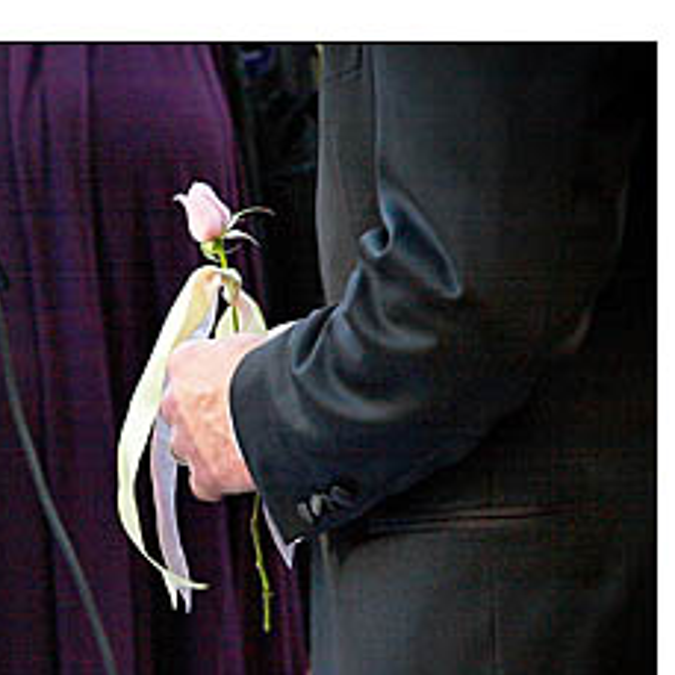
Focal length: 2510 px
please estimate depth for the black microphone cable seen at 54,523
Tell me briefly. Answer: Estimated at 2.16 m.
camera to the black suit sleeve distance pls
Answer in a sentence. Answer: The depth is 1.71 m.
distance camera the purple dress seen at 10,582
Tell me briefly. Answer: Around 2.20 m.
